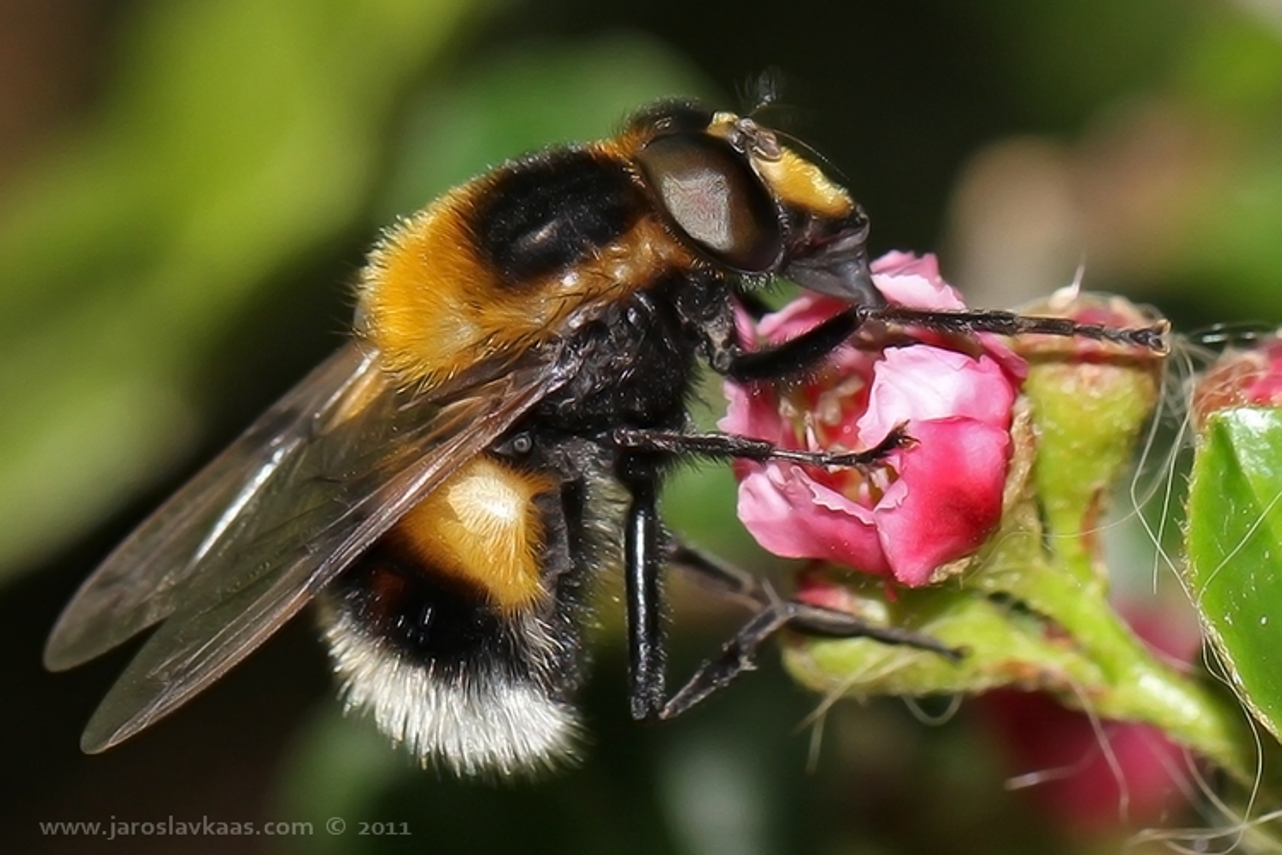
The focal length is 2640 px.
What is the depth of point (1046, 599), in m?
0.05
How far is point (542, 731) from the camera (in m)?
0.05
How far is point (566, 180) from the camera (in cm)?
5.2
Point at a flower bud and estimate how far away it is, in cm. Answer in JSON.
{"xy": [860, 414], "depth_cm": 5.2}
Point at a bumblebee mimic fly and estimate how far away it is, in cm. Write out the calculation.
Pixel: (506, 452)
Edge pixels: (88, 742), (840, 187)
Apparent size = √((840 − 88)² + (742 − 187)²) = 935 px
Real size ≈ 1.8 cm
Depth = focal length × real size ÷ apparent size = 2640 × 1.8 ÷ 935 = 5.1 cm
